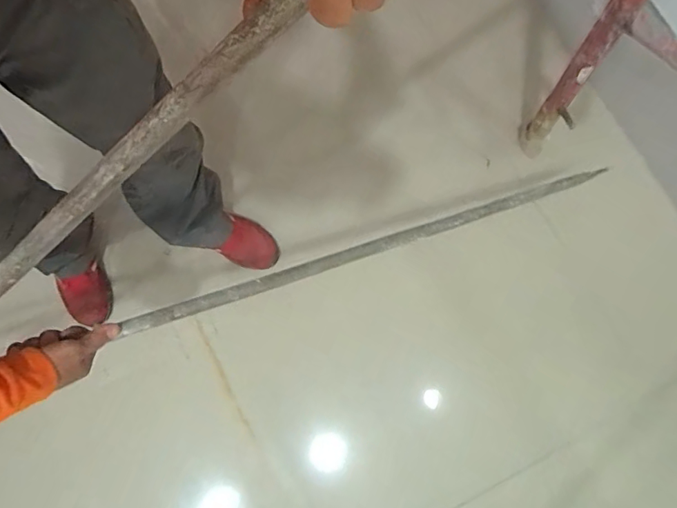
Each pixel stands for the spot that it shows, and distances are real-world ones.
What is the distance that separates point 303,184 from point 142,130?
84.4 centimetres

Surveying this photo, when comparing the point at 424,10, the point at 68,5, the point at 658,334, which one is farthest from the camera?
the point at 424,10

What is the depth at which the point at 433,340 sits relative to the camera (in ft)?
4.138

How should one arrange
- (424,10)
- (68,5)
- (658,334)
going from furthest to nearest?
(424,10) → (658,334) → (68,5)

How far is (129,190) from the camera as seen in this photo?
85.7 cm

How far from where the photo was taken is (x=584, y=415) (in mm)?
1119

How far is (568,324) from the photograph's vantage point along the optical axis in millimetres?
1165

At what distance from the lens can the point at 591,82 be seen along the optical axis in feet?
3.628

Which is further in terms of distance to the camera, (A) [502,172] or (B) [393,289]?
(B) [393,289]

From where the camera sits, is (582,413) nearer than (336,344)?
Yes

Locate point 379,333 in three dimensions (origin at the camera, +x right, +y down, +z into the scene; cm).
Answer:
(10.5, 20.6, 129.1)

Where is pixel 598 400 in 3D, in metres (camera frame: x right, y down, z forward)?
(0.579, 0.326, 1.113)

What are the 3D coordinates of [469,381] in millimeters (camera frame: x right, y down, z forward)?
(316, 307, 1207)

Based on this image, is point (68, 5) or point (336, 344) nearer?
point (68, 5)

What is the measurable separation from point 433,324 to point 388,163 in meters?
0.426

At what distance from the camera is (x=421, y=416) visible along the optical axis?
3.892ft

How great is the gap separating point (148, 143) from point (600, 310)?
110.2cm

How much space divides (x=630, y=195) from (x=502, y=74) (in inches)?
15.96

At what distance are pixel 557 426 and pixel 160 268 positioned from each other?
3.195 feet

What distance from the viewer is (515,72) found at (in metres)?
1.189

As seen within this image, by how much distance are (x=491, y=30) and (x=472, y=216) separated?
659 mm

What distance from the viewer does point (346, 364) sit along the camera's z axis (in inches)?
49.97

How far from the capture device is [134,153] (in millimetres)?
336
